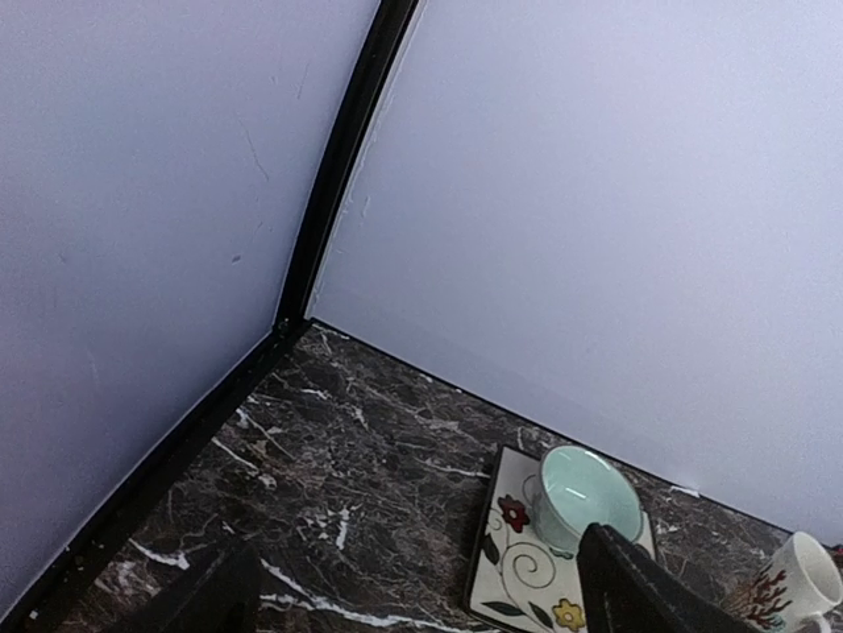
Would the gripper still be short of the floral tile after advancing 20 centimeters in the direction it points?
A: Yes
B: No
B
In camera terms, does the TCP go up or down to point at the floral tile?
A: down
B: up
A
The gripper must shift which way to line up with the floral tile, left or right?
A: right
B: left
A
